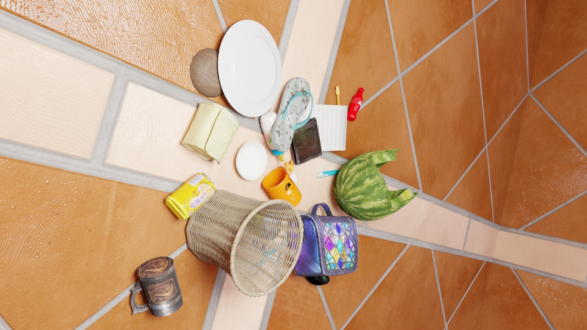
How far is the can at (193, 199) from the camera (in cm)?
98.0
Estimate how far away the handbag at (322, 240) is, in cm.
129.6
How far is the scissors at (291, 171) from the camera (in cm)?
119.3
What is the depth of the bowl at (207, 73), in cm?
100.4
